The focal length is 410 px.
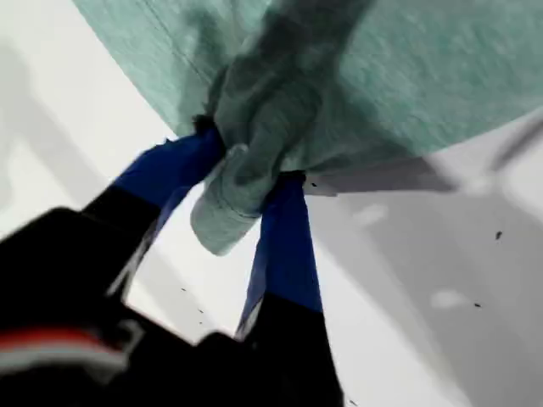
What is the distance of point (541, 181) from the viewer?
0.109m

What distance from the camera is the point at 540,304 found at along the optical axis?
0.129 meters

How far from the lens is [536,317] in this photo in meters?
0.132
